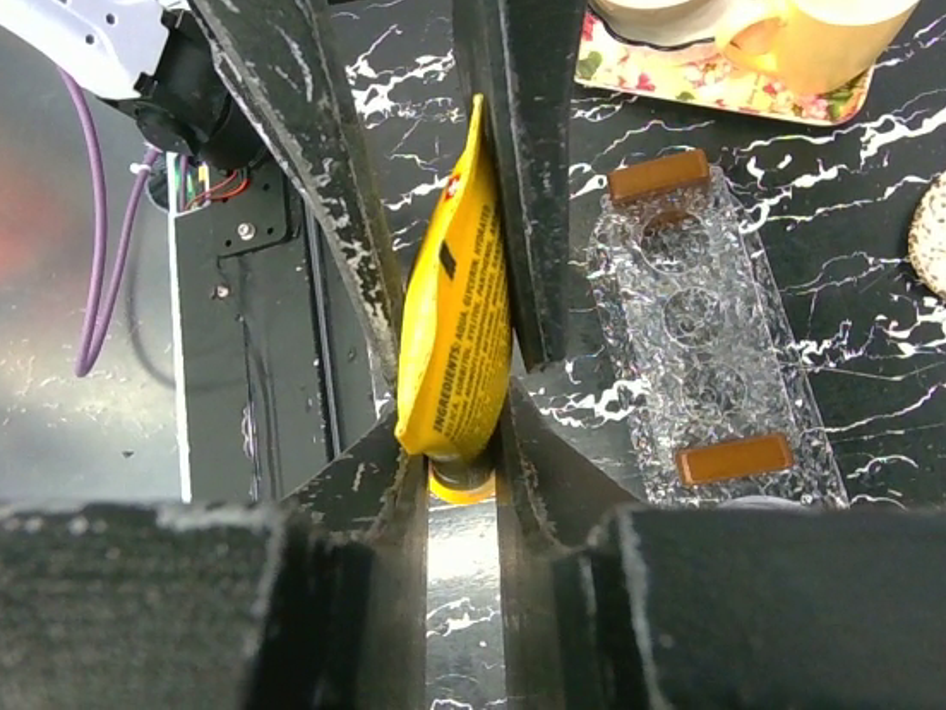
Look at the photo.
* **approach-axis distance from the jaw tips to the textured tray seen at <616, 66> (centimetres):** 38.6
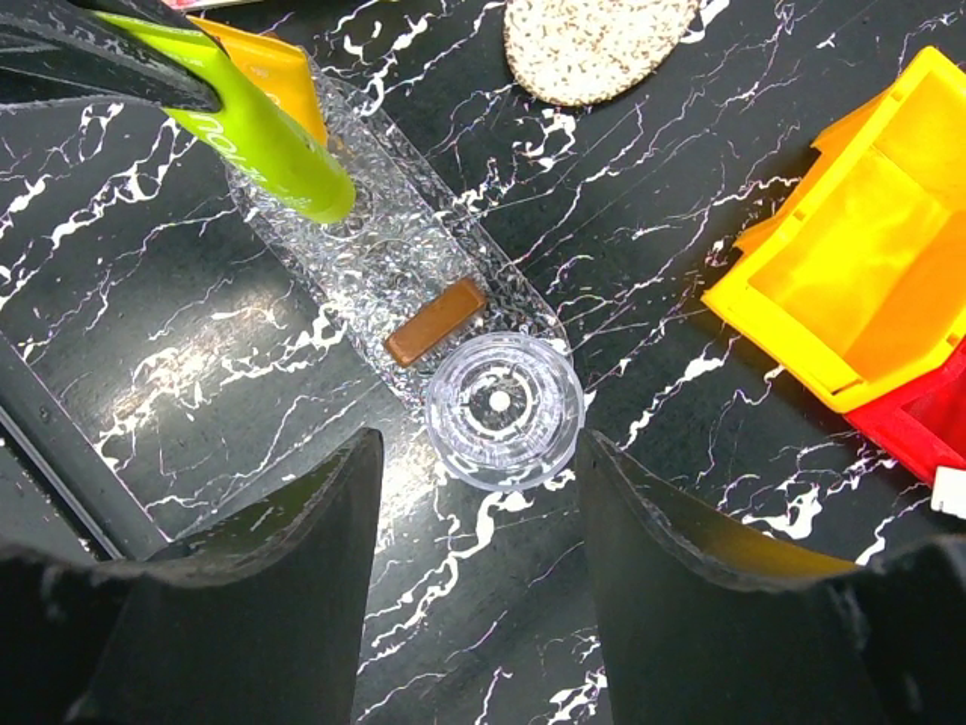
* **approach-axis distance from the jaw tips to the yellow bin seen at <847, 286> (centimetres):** 22.4
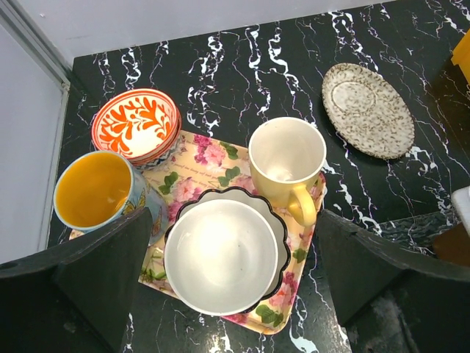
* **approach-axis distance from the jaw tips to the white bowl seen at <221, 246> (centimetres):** 7.8
